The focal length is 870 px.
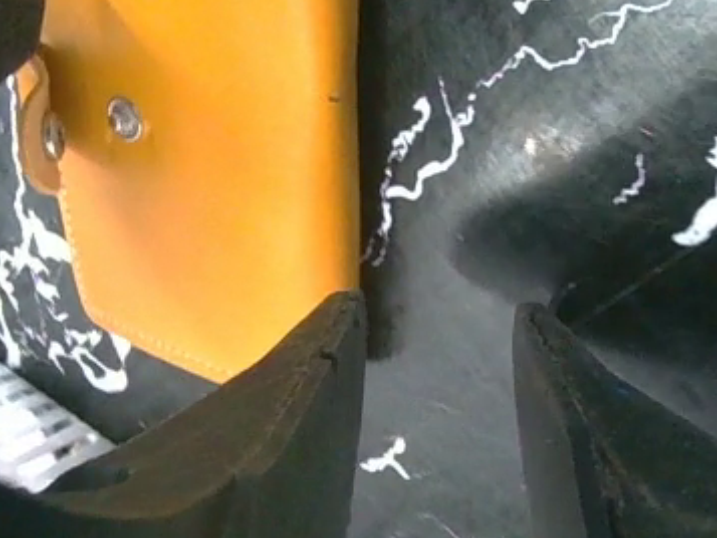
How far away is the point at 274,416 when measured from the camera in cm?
9.4

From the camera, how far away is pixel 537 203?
144 mm

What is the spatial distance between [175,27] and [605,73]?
76mm

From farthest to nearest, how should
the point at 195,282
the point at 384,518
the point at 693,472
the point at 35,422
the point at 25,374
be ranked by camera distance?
the point at 25,374 → the point at 35,422 → the point at 384,518 → the point at 195,282 → the point at 693,472

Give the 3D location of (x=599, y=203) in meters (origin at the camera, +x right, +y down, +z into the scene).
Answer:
(0.039, -0.010, 0.136)

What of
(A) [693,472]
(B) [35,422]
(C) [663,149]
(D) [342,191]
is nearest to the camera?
(A) [693,472]

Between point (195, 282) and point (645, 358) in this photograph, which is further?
point (195, 282)

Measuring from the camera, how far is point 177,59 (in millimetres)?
158

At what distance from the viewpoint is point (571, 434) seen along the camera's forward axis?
86mm

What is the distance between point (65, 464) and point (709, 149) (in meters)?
0.192

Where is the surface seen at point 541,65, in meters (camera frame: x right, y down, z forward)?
(0.029, -0.032, 0.134)

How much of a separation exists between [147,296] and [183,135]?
4.2cm

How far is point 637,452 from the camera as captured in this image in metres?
0.080

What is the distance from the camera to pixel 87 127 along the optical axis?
180mm

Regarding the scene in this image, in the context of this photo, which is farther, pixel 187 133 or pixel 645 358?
pixel 187 133

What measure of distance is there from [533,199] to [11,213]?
16.4cm

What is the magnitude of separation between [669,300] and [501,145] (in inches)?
1.47

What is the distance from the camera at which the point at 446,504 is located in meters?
0.185

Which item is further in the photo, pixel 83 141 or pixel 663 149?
pixel 83 141

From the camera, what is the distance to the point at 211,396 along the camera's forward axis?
0.102m

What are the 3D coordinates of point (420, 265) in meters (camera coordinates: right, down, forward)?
(0.012, -0.001, 0.165)

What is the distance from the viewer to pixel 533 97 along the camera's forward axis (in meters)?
0.137

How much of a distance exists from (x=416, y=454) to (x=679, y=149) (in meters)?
0.090
